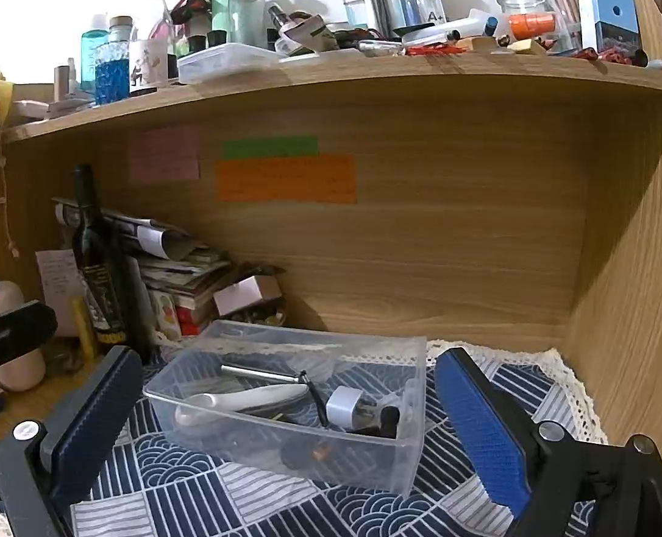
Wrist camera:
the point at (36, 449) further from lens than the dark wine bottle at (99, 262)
nope
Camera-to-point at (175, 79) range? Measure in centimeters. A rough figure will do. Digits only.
29
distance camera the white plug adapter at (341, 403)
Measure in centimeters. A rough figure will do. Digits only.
36
